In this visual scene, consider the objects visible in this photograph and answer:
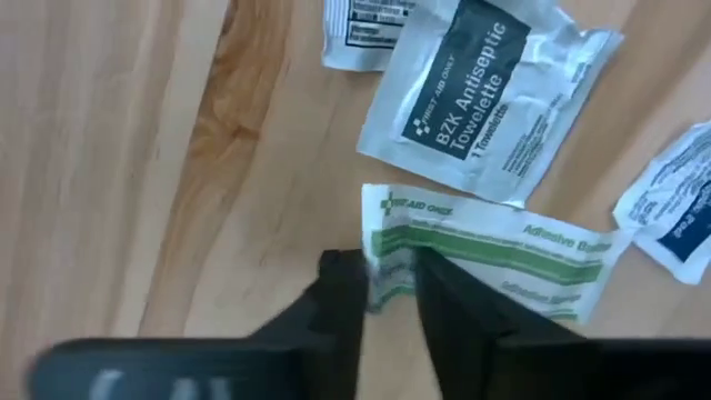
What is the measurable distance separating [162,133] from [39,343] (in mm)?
55

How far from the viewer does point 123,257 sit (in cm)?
6.6

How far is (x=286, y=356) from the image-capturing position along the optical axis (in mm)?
34

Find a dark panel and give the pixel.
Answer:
[487, 99]

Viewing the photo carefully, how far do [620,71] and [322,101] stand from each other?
0.190 ft

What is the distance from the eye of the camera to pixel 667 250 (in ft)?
0.270

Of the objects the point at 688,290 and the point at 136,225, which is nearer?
the point at 136,225

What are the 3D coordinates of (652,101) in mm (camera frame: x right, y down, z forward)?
(58, -20, 70)

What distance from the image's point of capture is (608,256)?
0.080 metres

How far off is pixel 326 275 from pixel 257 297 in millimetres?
16

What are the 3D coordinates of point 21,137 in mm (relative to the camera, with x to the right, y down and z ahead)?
(-57, -11, 60)

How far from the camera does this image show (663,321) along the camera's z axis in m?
0.090

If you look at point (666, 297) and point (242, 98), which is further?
point (666, 297)

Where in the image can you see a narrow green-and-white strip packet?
(488, 255)

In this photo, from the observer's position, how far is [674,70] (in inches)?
2.67

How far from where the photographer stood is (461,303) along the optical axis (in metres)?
0.071

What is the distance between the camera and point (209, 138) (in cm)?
6.1
